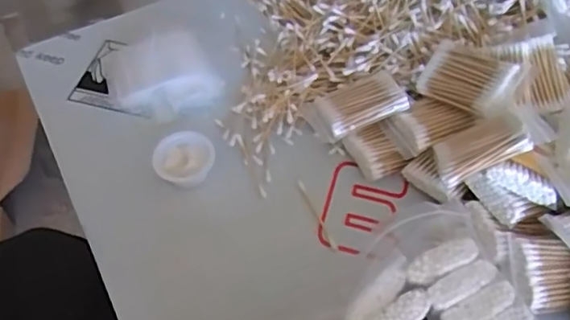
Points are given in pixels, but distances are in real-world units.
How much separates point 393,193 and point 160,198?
0.215m

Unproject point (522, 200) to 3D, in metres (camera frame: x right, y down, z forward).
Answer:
(0.191, 0.033, 0.447)

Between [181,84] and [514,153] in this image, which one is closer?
[514,153]

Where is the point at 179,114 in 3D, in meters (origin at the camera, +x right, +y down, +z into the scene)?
(-0.104, -0.045, 0.552)

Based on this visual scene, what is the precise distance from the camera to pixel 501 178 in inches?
17.47

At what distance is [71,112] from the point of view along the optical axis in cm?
56.7

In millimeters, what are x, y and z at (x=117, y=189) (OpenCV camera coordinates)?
(-157, 28, 527)

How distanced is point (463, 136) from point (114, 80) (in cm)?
35.4

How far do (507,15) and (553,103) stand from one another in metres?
0.109

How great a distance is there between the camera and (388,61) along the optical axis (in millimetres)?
545

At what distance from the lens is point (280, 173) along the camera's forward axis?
0.515 m

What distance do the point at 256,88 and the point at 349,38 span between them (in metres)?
0.106

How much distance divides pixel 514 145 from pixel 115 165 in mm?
360

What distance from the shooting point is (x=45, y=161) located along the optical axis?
1.007 m

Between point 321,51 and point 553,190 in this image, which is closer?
point 553,190

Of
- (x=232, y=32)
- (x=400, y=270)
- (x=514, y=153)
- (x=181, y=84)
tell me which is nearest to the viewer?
(x=400, y=270)

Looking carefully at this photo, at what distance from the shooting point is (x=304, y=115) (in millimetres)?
541

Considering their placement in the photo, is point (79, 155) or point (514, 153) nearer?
point (514, 153)

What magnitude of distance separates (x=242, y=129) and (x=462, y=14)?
24.2 centimetres

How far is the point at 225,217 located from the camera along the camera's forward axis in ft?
1.667

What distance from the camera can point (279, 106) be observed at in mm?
545

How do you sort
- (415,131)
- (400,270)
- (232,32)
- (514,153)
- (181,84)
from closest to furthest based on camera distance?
1. (400,270)
2. (514,153)
3. (415,131)
4. (181,84)
5. (232,32)

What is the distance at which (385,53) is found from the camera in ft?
1.795
